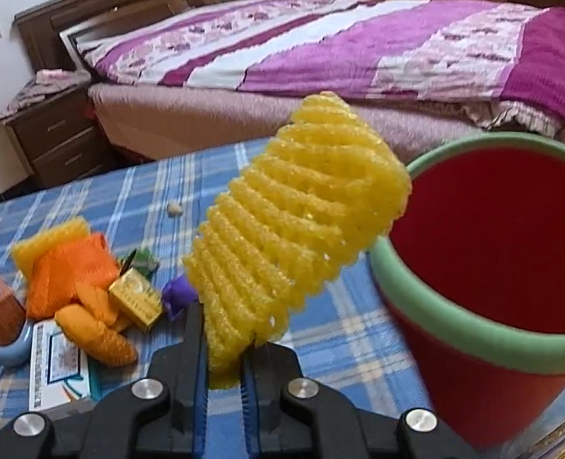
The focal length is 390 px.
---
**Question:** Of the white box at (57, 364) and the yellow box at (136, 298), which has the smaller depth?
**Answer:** The white box.

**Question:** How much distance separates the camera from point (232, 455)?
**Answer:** 18.5 cm.

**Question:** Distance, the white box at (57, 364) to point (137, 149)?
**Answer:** 143.7 cm.

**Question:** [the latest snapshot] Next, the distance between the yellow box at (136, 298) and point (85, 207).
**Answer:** 23.7 cm.

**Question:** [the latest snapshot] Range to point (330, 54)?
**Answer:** 94.9 cm.

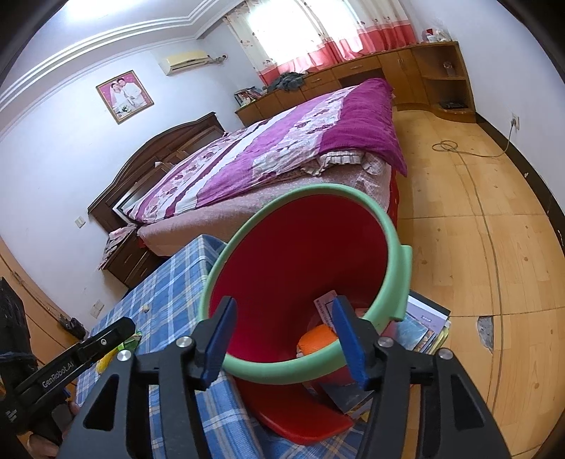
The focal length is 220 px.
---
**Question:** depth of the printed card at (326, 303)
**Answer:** 41.5 cm.

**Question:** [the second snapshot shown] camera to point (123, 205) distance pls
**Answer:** 164.7 cm.

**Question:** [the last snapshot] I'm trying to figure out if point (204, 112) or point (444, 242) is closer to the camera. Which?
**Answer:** Point (444, 242).

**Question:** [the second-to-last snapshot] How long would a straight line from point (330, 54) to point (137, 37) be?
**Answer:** 128.3 cm.

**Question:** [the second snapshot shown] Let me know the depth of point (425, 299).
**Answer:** 37.0 cm.

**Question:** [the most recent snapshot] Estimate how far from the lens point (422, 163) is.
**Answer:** 112.9 cm.

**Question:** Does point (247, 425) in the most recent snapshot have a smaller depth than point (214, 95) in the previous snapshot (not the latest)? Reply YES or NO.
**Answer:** YES.

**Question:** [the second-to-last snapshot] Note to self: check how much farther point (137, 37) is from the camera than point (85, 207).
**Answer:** 129.1 cm.

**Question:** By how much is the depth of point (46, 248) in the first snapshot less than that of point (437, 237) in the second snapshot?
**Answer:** 46.3 cm.

